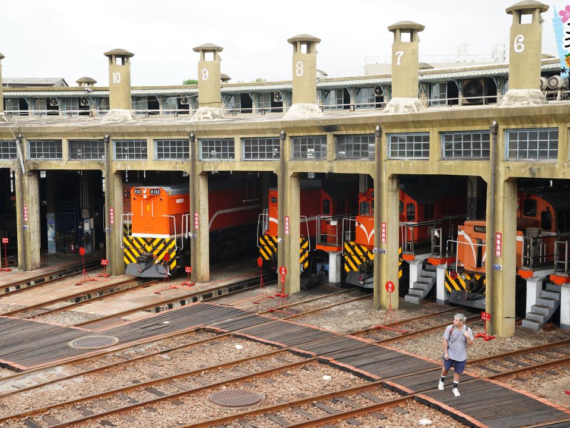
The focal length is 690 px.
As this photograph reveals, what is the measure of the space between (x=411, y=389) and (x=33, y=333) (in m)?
11.1

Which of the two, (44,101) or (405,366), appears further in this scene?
(44,101)

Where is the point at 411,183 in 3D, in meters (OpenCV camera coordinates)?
(4.79, -1.14, 26.15)

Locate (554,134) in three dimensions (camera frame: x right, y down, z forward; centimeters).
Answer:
(662, -195, 1692)

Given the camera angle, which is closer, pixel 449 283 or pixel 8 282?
pixel 449 283

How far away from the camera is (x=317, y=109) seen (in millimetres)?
24385

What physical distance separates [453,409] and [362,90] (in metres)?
26.5

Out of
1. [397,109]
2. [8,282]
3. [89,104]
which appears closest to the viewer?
[397,109]

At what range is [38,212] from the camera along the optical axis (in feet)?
98.9

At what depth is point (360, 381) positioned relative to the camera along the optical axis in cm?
1520

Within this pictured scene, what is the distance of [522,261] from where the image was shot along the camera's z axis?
20.3 metres

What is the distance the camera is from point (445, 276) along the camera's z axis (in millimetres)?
22535

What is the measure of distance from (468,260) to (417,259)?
7.74ft

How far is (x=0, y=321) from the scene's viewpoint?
21.0m

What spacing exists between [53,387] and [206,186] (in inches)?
506

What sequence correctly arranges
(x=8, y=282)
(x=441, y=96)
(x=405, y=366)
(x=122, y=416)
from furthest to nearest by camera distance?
(x=441, y=96) > (x=8, y=282) > (x=405, y=366) > (x=122, y=416)

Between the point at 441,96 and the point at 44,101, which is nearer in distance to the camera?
the point at 441,96

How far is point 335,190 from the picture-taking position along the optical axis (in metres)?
28.0

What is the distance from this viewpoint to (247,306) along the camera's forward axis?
2283cm

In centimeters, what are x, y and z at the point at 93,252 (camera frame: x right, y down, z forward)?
(-976, 195, 3521)

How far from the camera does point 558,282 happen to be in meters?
19.2

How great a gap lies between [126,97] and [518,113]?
17112 millimetres

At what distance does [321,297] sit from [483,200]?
23.7 ft
